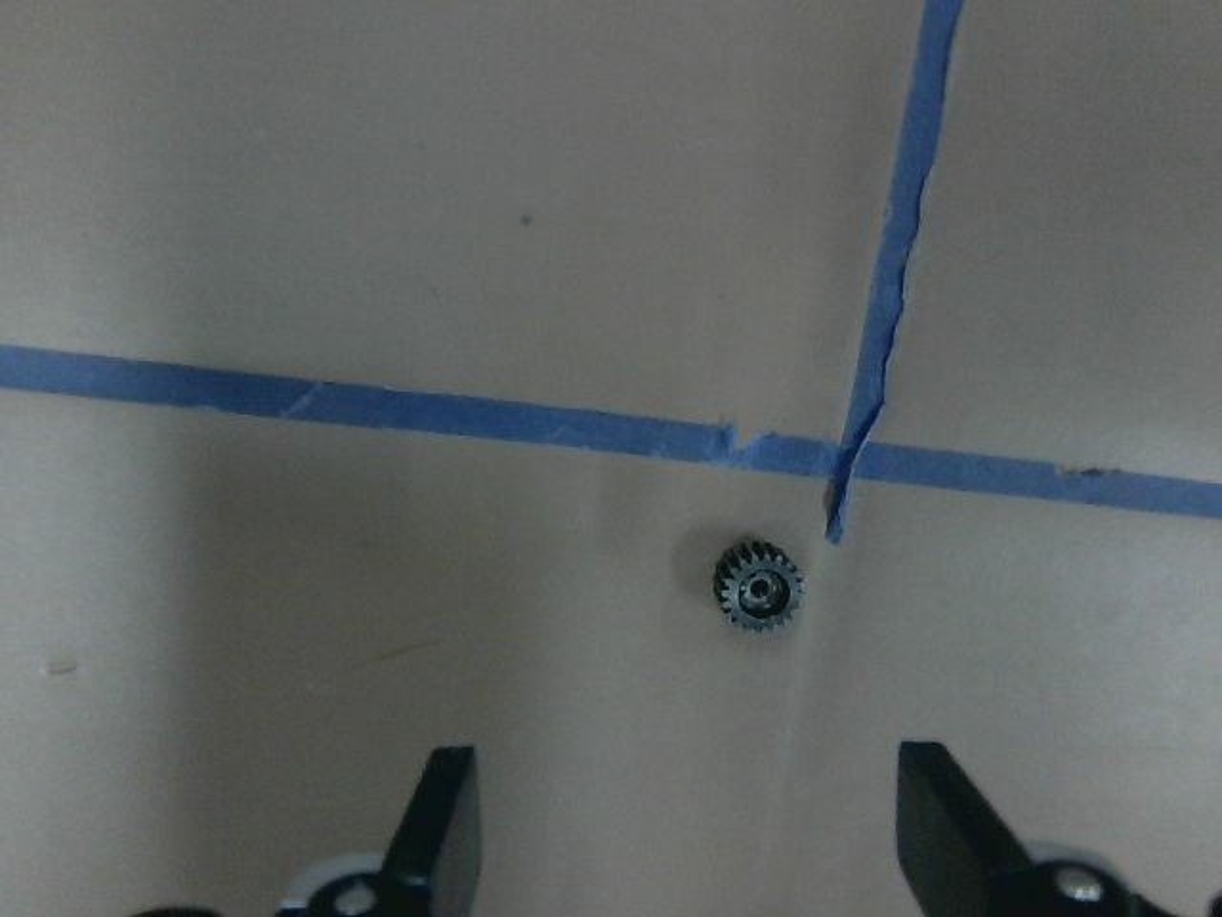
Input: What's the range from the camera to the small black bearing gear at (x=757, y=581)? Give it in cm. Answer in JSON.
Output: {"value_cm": 22.7}
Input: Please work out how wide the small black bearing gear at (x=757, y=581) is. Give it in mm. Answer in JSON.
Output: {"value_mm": 23}
